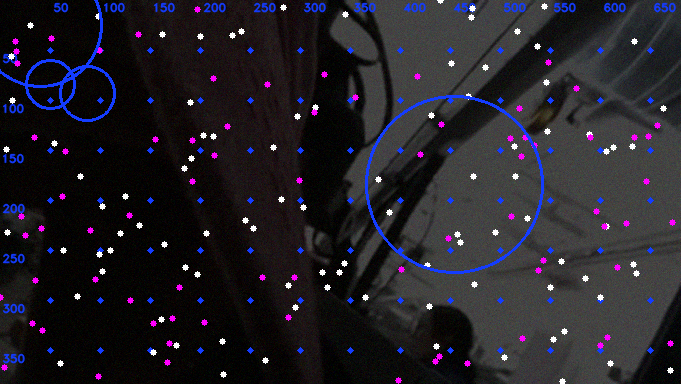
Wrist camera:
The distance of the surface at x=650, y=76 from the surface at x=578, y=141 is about 3.3 feet.
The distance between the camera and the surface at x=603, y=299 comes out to 15.1 feet.
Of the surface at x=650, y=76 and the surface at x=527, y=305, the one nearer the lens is the surface at x=650, y=76.
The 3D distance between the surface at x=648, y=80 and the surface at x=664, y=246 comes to 5.1 feet.
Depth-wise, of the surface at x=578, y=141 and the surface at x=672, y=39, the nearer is the surface at x=672, y=39.
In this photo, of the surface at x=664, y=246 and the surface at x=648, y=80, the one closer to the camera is the surface at x=648, y=80.
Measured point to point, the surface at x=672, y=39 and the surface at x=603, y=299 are 8.5 feet apart.
